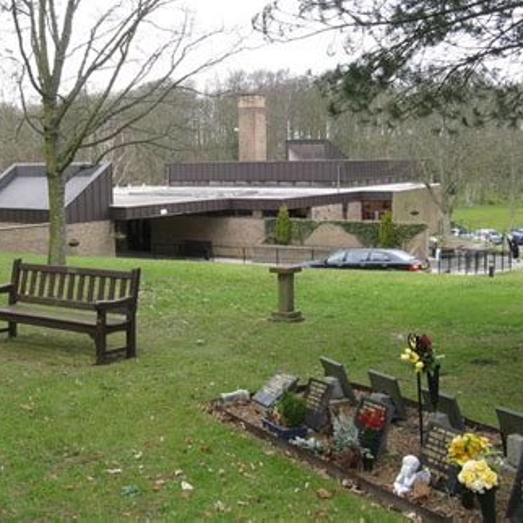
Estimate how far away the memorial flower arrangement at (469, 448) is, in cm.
441.0
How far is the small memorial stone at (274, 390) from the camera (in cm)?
656.4
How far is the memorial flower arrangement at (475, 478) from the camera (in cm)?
415.2
